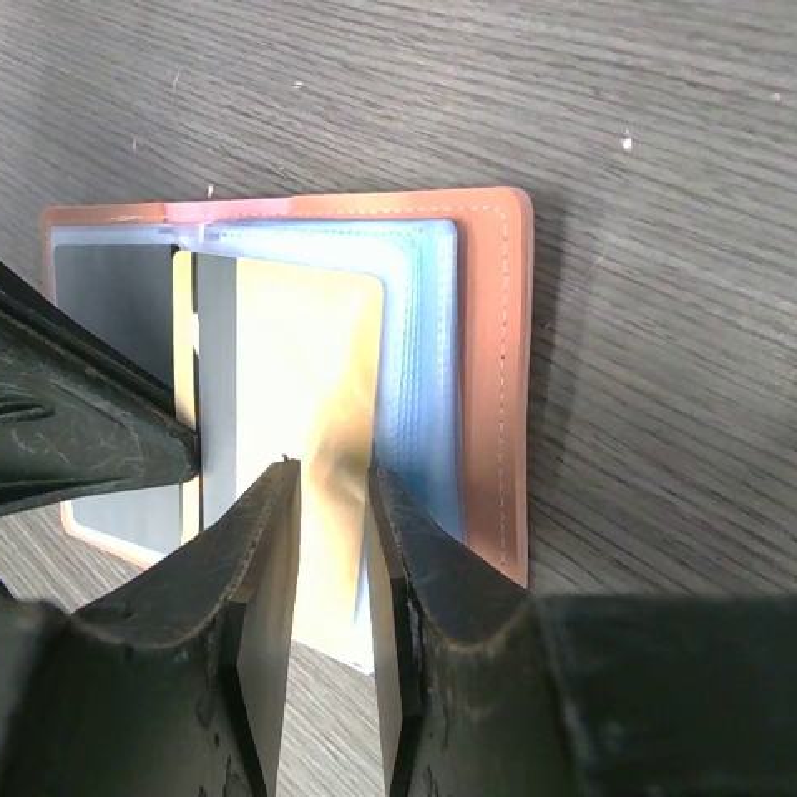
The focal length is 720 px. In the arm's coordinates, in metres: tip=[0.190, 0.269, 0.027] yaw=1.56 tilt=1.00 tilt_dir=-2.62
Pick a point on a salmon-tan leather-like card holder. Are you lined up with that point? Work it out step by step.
Salmon-tan leather-like card holder: pixel (490, 211)
Where the gripper would land if it went straight down: (343, 478)
Gap right in the image ≈ 0.032 m
Gap up in the image ≈ 0.053 m
Image right, in the arm's axes = (cos(yaw), sin(yaw)) = (cos(1.56), sin(1.56)) = (0.011, 1.000)
Image up, in the arm's axes = (-sin(yaw), cos(yaw)) = (-1.000, 0.011)
Move = gap right × image right + gap up × image up = 0.032 × (0.011, 1.000) + 0.053 × (-1.000, 0.011) = (-0.053, 0.033) m
Target = tip + move = (0.190, 0.269) + (-0.053, 0.033) = (0.137, 0.302) m
Distance to move = √((-0.053)² + 0.033²) = 0.062 m
Lined up (within 0.02 m)? 0.062 ≥ 0.02, so no
